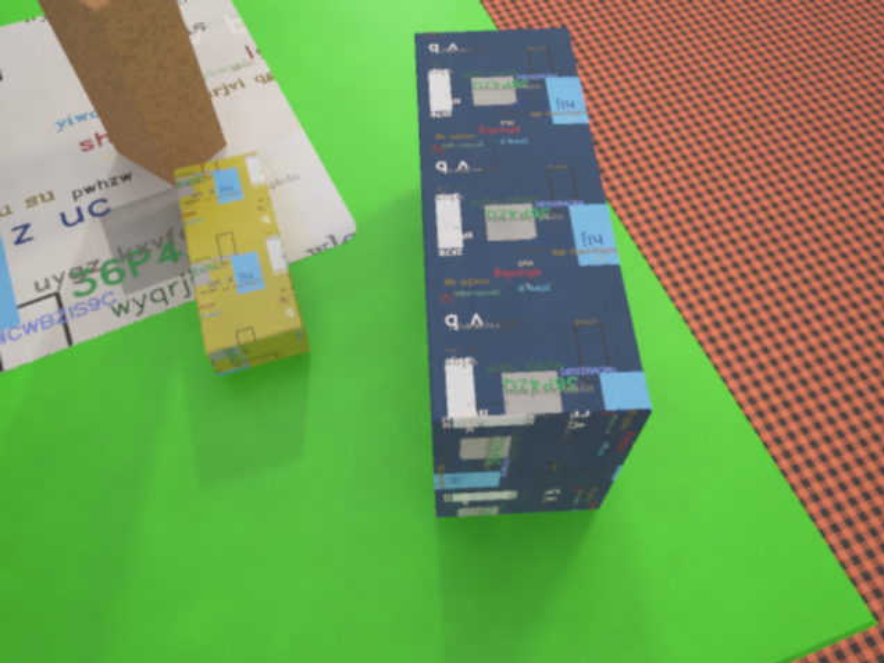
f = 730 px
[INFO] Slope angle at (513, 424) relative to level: 89°
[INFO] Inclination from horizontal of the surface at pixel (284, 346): 90°
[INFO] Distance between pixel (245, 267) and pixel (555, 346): 16.7 cm
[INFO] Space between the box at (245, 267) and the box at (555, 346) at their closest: 5.4 cm
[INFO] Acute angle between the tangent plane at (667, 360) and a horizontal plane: 0°
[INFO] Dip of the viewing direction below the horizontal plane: 58°
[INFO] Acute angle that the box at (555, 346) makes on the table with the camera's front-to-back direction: 2°
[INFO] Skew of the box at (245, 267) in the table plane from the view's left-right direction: 72°
